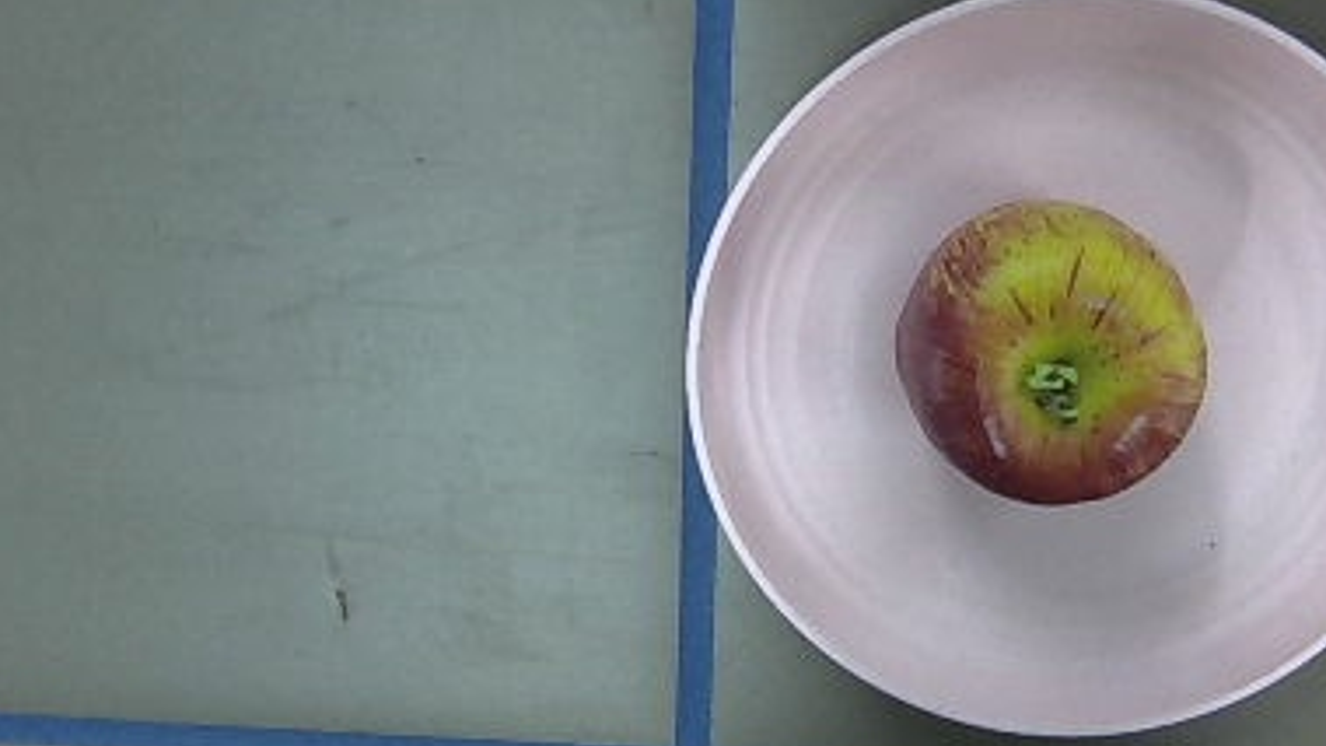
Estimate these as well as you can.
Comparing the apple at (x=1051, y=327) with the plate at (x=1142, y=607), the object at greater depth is the plate.
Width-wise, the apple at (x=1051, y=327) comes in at 7 cm.
